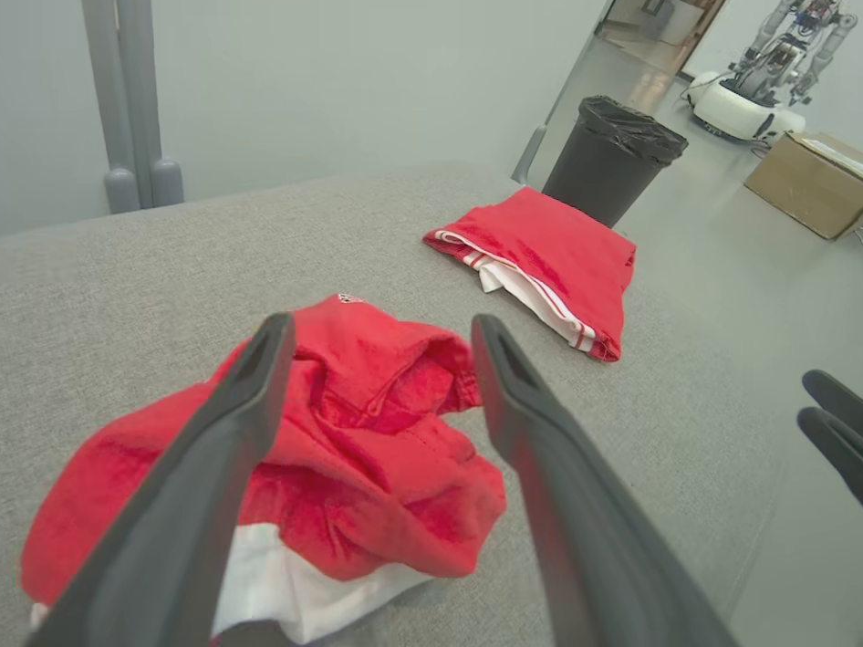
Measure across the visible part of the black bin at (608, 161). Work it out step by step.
Real span ≈ 24.2 cm
Endpoints: (566, 139), (651, 183)
Apparent span = √((651 − 566)² + (183 − 139)²) = 96 px
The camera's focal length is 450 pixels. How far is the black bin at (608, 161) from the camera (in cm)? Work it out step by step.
Depth = focal length × real span ÷ apparent span = 450 × 24.2 ÷ 96 = 113.4 cm
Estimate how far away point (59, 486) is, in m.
0.14
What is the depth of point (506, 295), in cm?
39.6
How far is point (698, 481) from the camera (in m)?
0.33
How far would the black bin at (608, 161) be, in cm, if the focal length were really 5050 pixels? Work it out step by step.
Depth = focal length × real span ÷ apparent span = 5050 × 24.2 ÷ 96 = 1273.0 cm
